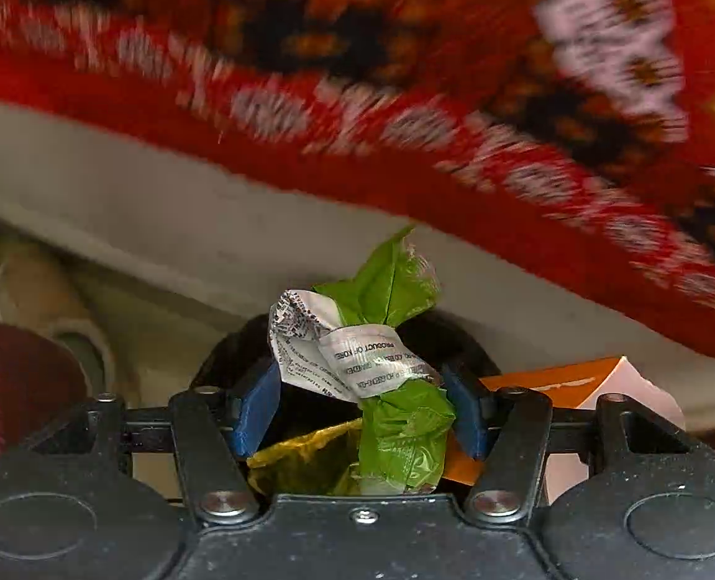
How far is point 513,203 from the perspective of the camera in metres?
0.17

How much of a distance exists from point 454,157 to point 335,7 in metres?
0.07

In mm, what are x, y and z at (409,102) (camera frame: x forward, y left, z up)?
(132, -16, 57)

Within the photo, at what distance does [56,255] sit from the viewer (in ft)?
1.55

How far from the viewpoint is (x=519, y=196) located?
0.541ft

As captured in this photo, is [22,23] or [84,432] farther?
[22,23]

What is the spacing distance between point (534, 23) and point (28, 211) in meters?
0.53

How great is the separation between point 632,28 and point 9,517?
0.529 feet

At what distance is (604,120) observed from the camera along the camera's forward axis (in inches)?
4.74

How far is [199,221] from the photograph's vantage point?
35.1 cm

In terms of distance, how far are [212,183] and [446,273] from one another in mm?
176

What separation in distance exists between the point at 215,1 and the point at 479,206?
0.12 metres

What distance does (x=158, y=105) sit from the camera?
0.15 meters

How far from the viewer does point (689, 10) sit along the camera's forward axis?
0.08 metres

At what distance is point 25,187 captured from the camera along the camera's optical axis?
0.37 meters

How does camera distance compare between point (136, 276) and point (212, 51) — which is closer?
point (212, 51)

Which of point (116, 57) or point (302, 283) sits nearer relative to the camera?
point (116, 57)

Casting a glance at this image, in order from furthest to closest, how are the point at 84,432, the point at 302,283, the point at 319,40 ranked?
1. the point at 302,283
2. the point at 319,40
3. the point at 84,432

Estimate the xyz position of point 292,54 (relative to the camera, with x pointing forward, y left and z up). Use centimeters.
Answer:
(11.4, 1.8, 6.4)

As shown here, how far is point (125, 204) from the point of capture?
35.5cm

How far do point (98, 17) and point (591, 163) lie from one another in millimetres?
172

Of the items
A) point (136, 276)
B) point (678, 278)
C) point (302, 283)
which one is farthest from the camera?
point (136, 276)

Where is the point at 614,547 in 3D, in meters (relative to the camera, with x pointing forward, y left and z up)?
(0.048, -0.033, -0.035)
